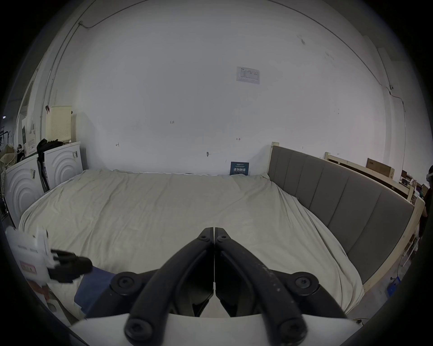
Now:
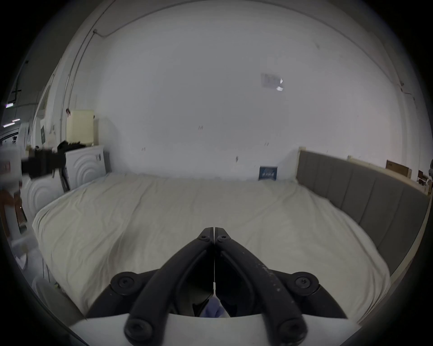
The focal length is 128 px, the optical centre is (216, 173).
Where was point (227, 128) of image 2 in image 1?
[198, 123]
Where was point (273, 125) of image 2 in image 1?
[246, 120]
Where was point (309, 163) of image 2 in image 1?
[280, 160]
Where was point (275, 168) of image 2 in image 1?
[247, 164]
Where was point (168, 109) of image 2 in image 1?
[141, 104]
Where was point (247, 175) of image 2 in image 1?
[217, 170]
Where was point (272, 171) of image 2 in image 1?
[244, 166]
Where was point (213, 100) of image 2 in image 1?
[185, 95]
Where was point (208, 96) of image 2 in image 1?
[181, 90]
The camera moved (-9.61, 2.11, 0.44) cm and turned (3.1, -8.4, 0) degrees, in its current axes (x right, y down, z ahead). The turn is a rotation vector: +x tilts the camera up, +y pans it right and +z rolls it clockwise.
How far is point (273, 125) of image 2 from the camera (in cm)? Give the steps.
In image 1: (246, 120)
Lens distortion: too large to triangulate
Depth ≈ 106.1 cm
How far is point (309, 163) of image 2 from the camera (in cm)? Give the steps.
In image 1: (280, 160)
Lens distortion: too large to triangulate
Depth ≈ 83.6 cm
